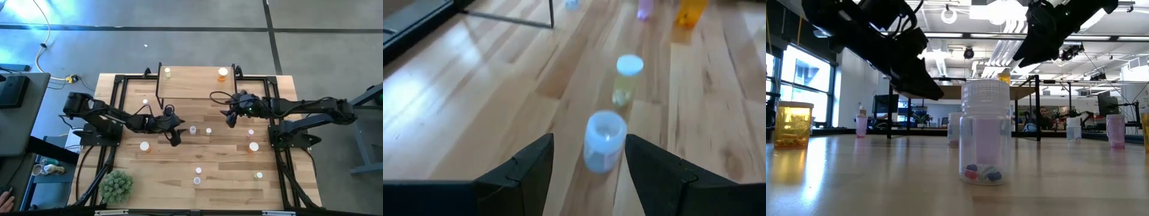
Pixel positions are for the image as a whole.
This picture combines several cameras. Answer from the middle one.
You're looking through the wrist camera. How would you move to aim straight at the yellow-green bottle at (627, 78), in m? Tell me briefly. 0.044 m right and 0.017 m up to line up with the yellow-green bottle at (627, 78).
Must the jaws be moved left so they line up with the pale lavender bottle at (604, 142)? No
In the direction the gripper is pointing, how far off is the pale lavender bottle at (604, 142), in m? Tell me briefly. Estimated 0.037 m.
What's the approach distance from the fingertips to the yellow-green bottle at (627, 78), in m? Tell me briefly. The yellow-green bottle at (627, 78): 0.105 m.
